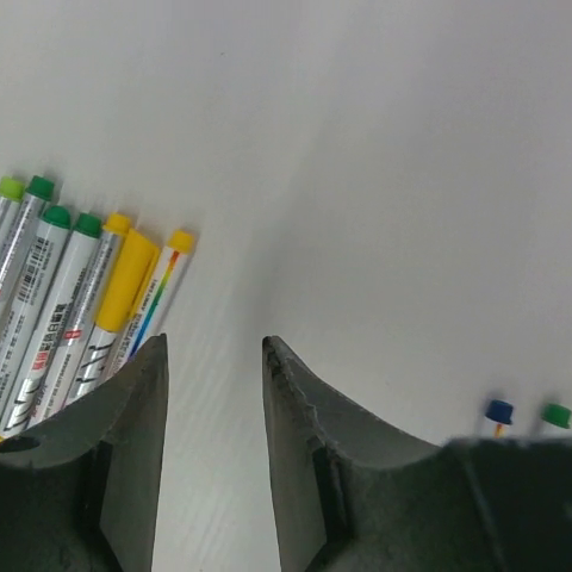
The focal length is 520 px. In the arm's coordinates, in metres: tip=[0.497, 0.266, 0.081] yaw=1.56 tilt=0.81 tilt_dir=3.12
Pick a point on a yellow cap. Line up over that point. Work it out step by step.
Yellow cap: pixel (140, 250)
Spot straight below the gripper: (213, 315)
Offset right in the image ~ -0.029 m
Offset up in the image ~ 0.027 m
Image right, in the arm's axes = (cos(yaw), sin(yaw)) = (cos(1.56), sin(1.56)) = (0.011, 1.000)
Image up, in the arm's axes = (-sin(yaw), cos(yaw)) = (-1.000, 0.011)
Move = offset right * image right + offset up * image up = -0.029 * (0.011, 1.000) + 0.027 * (-1.000, 0.011) = (-0.027, -0.029) m
Goal = tip + move = (0.497, 0.266) + (-0.027, -0.029) = (0.470, 0.237) m
Distance to move = sqrt((-0.027)**2 + (-0.029)**2) = 0.040 m
Lined up before moving (within 0.02 m)? 0.040 >= 0.02, so no
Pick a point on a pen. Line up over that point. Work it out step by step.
Pen: pixel (6, 197)
Spot straight below the gripper: (213, 315)
Offset right in the image ~ -0.082 m
Offset up in the image ~ 0.048 m
Image right, in the arm's axes = (cos(yaw), sin(yaw)) = (cos(1.56), sin(1.56)) = (0.011, 1.000)
Image up, in the arm's axes = (-sin(yaw), cos(yaw)) = (-1.000, 0.011)
Move = offset right * image right + offset up * image up = -0.082 * (0.011, 1.000) + 0.048 * (-1.000, 0.011) = (-0.049, -0.081) m
Goal = tip + move = (0.497, 0.266) + (-0.049, -0.081) = (0.448, 0.185) m
Distance to move = sqrt((-0.049)**2 + (-0.081)**2) = 0.095 m
Lined up before moving (within 0.02 m)? 0.095 >= 0.02, so no
